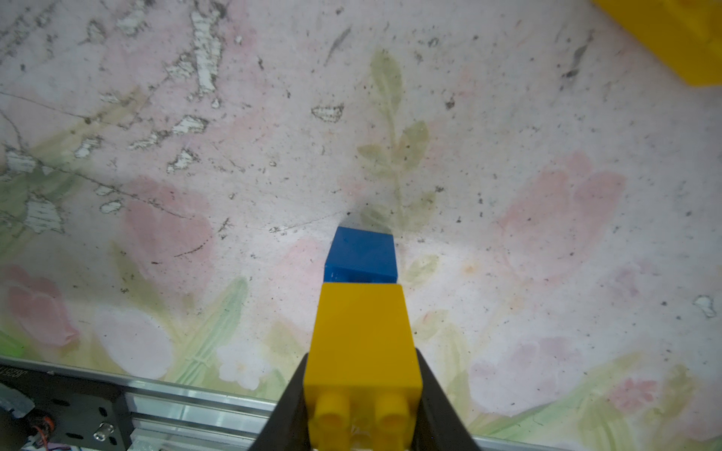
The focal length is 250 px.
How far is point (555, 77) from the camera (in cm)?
11.0
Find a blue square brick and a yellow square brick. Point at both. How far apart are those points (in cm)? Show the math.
Blue square brick: at (361, 253), depth ~ 12.2 cm
Yellow square brick: at (363, 335), depth ~ 8.0 cm
Difference in the image plane ~ 1.9 cm
Depth difference = 12.2 - 8.0 = 4.2 cm
Distance = sqrt(difference in the image plane**2 + depth difference**2) = sqrt(1.9**2 + 4.2**2) = 4.6 cm
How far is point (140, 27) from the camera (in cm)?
11.5
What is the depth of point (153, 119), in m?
0.130
